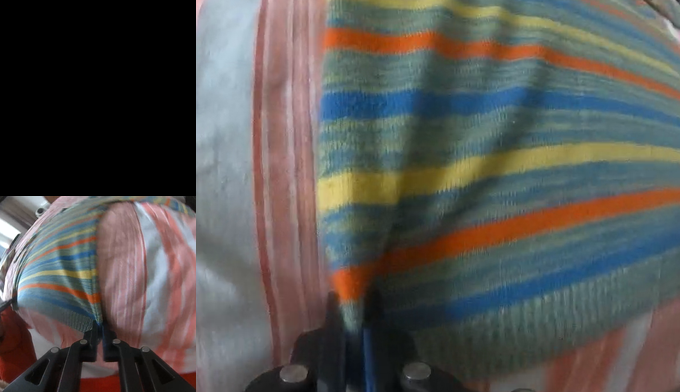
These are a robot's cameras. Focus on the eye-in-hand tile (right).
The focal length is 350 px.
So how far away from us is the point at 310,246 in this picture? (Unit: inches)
3.9
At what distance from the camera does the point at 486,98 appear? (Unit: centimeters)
13.3
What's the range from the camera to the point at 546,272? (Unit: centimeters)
12.4
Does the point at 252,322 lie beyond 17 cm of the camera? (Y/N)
N
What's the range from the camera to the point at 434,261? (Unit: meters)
0.108
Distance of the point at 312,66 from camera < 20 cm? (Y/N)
Y
